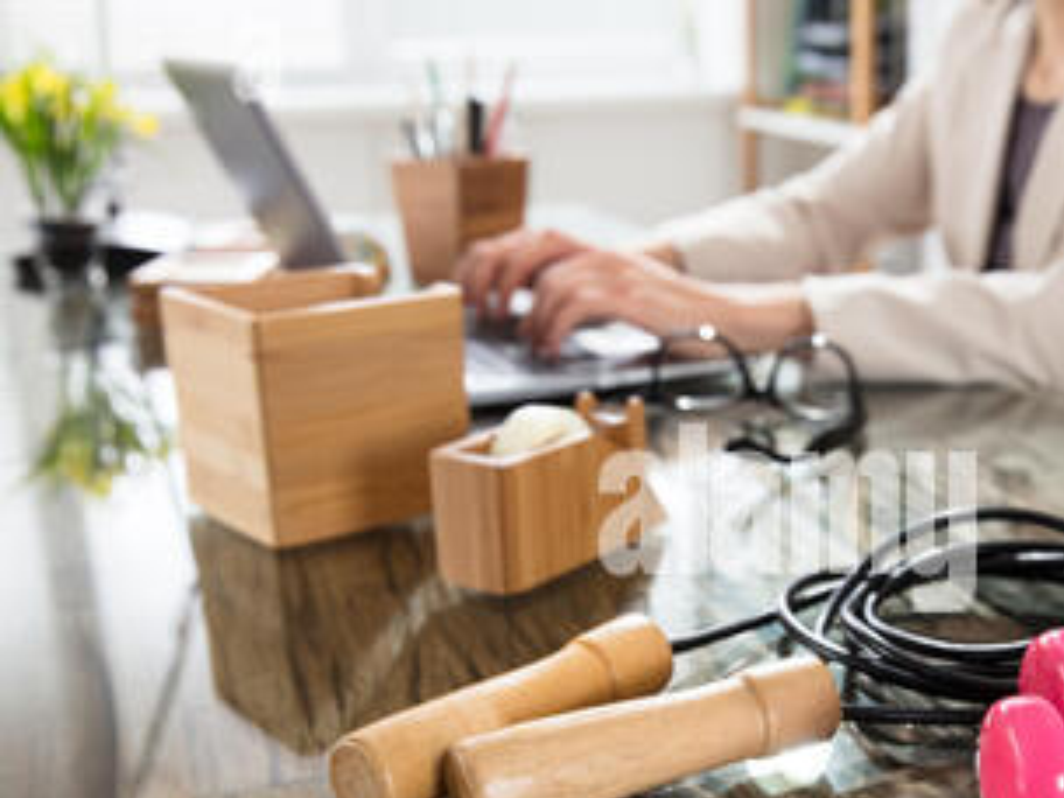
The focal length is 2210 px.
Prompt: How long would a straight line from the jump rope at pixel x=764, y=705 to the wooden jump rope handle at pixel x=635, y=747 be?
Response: 5.2 cm

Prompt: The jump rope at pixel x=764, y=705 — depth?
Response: 77.3 cm

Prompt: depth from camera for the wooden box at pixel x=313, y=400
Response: 97.6 cm

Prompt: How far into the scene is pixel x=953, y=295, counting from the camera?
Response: 130.8 cm

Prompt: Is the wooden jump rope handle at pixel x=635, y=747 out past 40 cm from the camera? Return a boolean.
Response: True

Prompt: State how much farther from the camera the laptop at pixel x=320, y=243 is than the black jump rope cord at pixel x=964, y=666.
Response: 57.5 cm

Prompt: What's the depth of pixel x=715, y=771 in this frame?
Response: 78.7 cm

